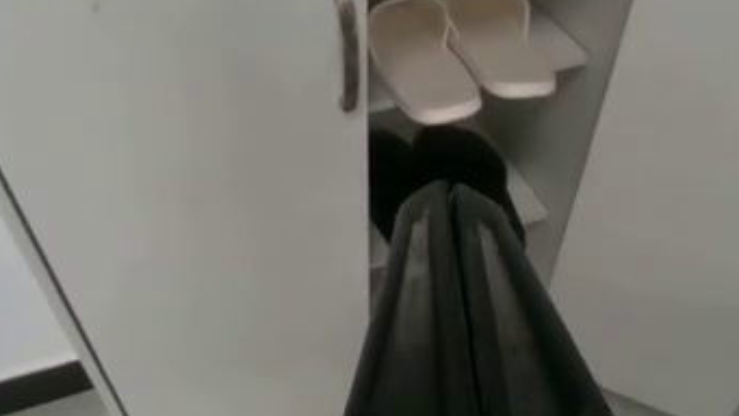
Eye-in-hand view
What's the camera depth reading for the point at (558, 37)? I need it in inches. 25.7 inches.
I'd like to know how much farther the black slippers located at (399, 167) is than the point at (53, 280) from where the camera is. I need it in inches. 12.5 inches.
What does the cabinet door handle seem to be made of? It seems to be made of metal.
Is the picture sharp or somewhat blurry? Somewhat blurry
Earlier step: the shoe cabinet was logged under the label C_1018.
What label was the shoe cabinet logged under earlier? C_1018
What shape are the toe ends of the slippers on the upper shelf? They are broad with rounded corners.
